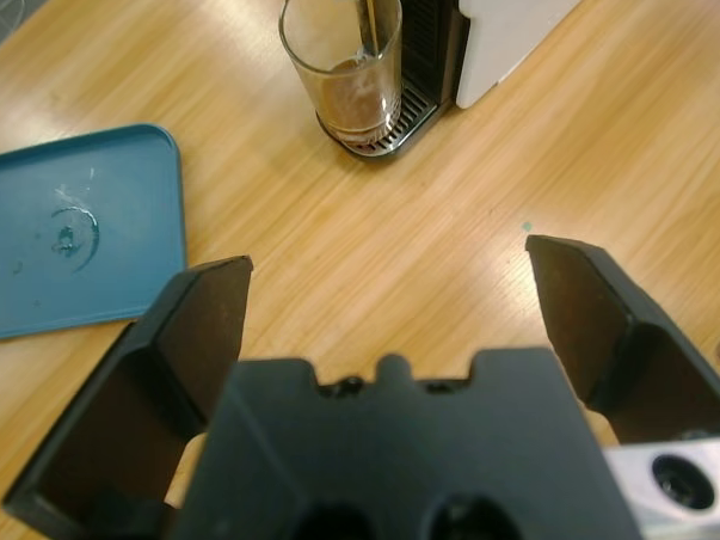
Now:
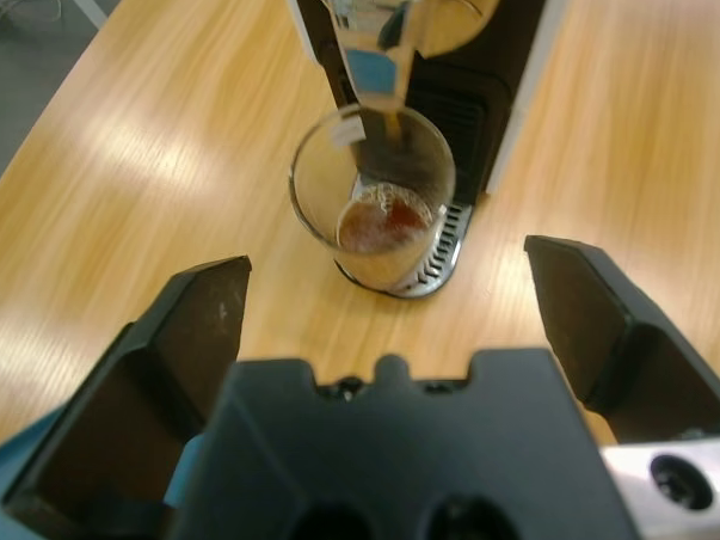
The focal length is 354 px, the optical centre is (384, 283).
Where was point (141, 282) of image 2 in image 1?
[172, 76]
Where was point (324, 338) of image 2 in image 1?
[287, 169]
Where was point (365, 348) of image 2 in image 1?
[314, 187]
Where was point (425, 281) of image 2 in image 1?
[374, 148]
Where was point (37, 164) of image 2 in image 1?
out of view
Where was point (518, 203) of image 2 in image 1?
[481, 126]
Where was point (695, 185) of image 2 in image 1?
[630, 168]
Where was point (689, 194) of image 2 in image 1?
[621, 172]
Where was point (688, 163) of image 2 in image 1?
[635, 148]
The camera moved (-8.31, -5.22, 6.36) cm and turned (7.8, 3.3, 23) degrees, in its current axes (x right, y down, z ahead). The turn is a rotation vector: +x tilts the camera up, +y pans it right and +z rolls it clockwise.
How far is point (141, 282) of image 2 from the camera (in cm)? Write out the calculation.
Match in image 1: (172, 76)
Lens distortion: small
Corrected for the turn = (172, 76) rotated by (-7.8, -3.3, -23) degrees = (100, 227)
Disparity in y = 227 - 282 = -55 px
Pixels from centre = 227 - 283 = -56 px
Depth = (focal length * move down - pixels from centre * move ahead) / disparity = (354 * (-5.22) - (-56) * 6.36) / (-55) = (-1847.88 - (-356.16)) / (-55) = -1491.72 / (-55) = 27.1 cm
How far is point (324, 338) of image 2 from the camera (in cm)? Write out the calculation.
Match in image 1: (287, 169)
Lens distortion: small
Corrected for the turn = (287, 169) rotated by (-7.8, -3.3, -23) degrees = (241, 267)
Disparity in x = 241 - 324 = -83 px
Pixels from centre = 241 - 384 = -143 px
Depth = (focal length * move right - pixels from centre * move ahead) / disparity = (354 * (-8.31) - (-143) * 6.36) / (-83) = (-2941.74 - (-909.48)) / (-83) = -2032.26 / (-83) = 24.5 cm
